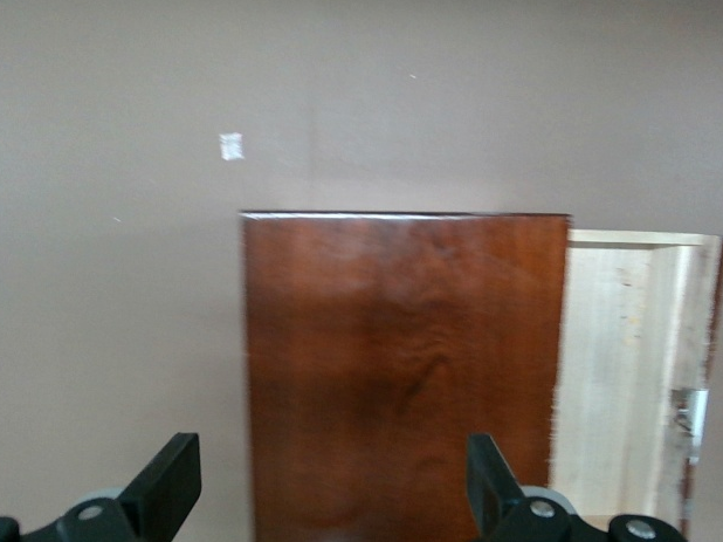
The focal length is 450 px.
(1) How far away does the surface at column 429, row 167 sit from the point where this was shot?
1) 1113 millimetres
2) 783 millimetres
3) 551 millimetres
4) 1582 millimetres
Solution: 3
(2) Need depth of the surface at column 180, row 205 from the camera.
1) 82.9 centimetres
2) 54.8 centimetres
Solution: 2
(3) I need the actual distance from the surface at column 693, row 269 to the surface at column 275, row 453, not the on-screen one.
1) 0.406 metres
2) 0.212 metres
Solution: 1
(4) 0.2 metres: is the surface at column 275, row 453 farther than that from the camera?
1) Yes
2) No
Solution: 1
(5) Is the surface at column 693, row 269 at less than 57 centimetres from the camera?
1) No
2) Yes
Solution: 2
